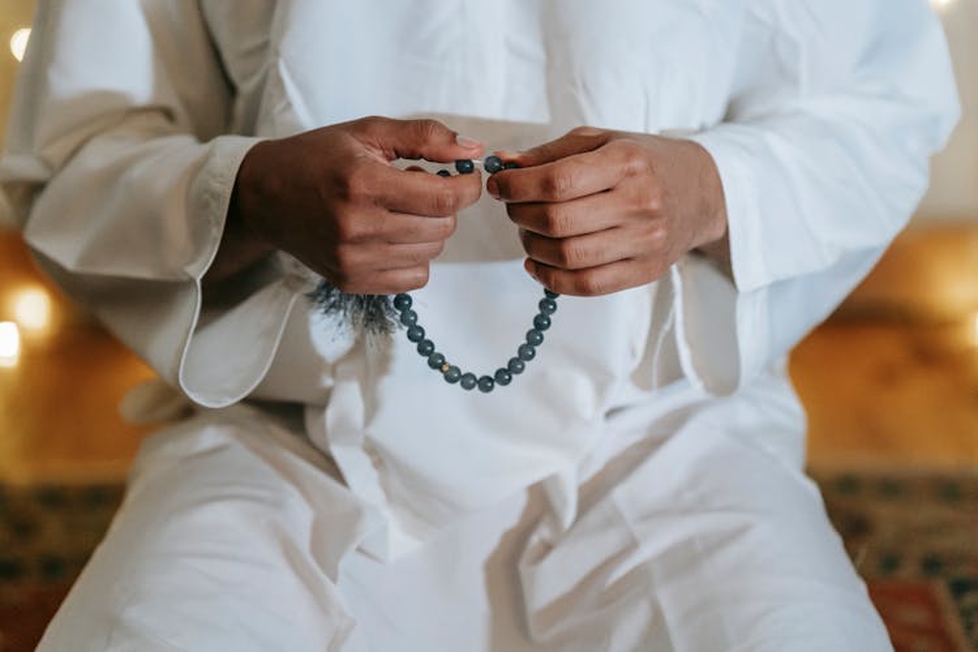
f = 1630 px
Prompt: distance camera the beaded bracelet at x=522, y=348
Response: 32.4 inches

Prompt: distance camera point x=64, y=94
Response: 33.9 inches

Prompt: distance camera point x=751, y=273
Response: 33.3 inches

Prompt: distance camera point x=158, y=30
Response: 34.3 inches

Prompt: distance camera point x=384, y=98
Response: 32.9 inches

Prompt: Distance from the beaded bracelet at x=522, y=348 to point x=64, y=94?
Response: 10.9 inches

Prompt: Tell me how far it is between point x=384, y=98 and point x=158, y=30.
Response: 5.3 inches

